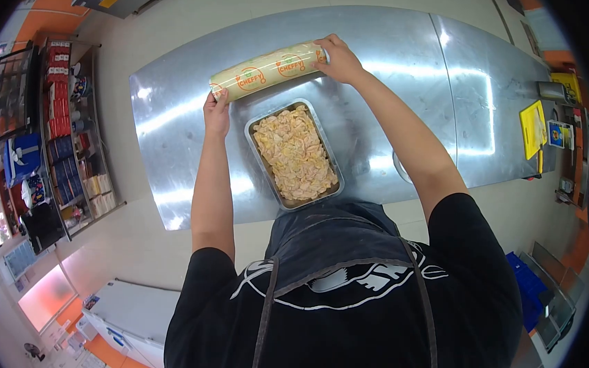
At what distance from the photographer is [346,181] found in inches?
26.89

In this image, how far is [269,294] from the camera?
8.67 inches

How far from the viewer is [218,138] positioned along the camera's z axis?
1.654ft

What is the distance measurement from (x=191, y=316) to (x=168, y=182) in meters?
0.619

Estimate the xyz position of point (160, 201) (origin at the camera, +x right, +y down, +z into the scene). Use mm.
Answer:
(-545, 64, 738)

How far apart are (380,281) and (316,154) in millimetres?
467

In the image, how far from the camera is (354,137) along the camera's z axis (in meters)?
0.637

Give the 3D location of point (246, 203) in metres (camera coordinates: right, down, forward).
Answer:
(-0.161, 0.066, 0.707)

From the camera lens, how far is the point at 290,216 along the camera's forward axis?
0.669 metres

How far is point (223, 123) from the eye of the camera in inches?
20.29

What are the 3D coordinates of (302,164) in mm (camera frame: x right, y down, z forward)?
(25, -60, 638)

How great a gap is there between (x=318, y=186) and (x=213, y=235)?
1.166 feet

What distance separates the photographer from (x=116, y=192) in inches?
61.85

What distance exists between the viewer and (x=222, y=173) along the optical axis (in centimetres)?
49.3

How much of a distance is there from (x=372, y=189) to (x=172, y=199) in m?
0.734

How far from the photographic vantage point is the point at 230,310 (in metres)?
0.224

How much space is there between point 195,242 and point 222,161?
0.688 ft

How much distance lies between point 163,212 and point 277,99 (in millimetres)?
630
